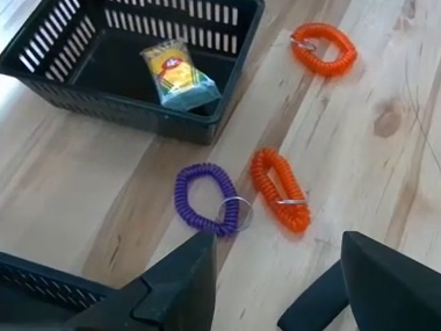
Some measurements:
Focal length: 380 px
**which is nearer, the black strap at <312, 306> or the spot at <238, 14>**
black strap at <312, 306>

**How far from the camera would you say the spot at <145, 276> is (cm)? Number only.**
7.5

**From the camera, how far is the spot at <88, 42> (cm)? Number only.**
32.4

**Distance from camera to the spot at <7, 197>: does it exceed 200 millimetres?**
yes

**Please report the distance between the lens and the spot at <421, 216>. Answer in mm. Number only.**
240

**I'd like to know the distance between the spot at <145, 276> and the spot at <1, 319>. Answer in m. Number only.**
0.204

